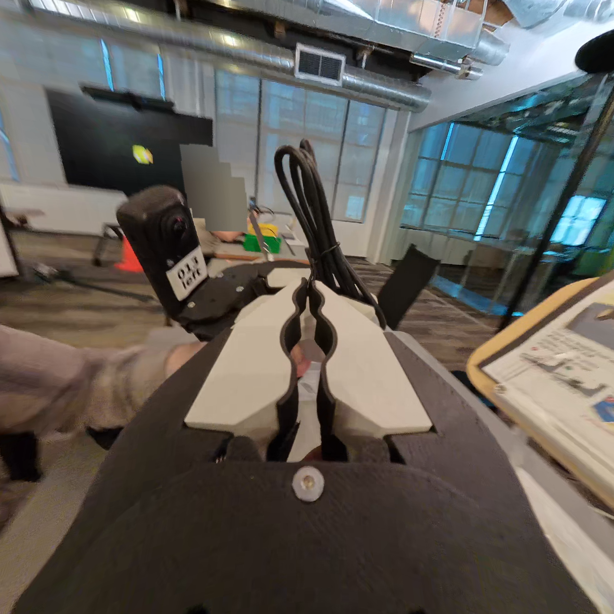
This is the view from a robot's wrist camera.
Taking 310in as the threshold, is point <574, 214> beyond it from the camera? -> no
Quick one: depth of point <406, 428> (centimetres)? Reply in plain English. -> The camera sees point <406, 428> at a depth of 6.4cm.
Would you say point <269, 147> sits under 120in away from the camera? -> no
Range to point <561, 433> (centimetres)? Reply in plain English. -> The estimated depth of point <561, 433> from the camera is 26.4cm.
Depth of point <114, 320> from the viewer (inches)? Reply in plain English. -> Point <114, 320> lies at roughly 87.5in from the camera.
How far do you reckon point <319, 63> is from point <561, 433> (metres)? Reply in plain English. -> Point <319, 63> and point <561, 433> are 4.748m apart.
